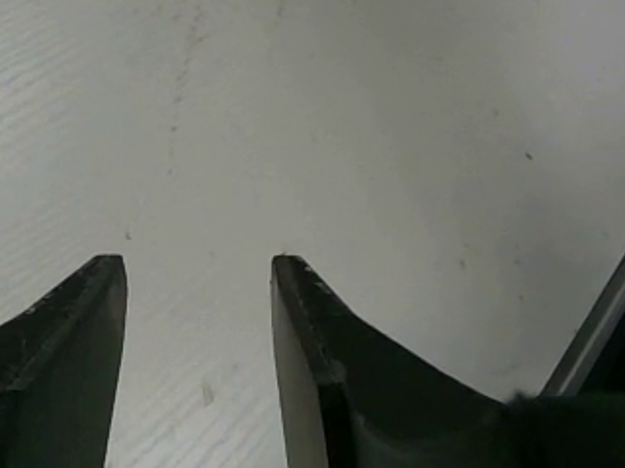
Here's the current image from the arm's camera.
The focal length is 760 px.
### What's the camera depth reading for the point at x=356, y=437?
Around 0.064 metres

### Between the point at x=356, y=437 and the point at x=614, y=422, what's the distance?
Around 0.031 metres

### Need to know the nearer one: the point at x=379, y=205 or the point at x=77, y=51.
The point at x=77, y=51

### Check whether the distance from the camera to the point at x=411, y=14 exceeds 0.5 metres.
No

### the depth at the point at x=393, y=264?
Around 0.335 metres

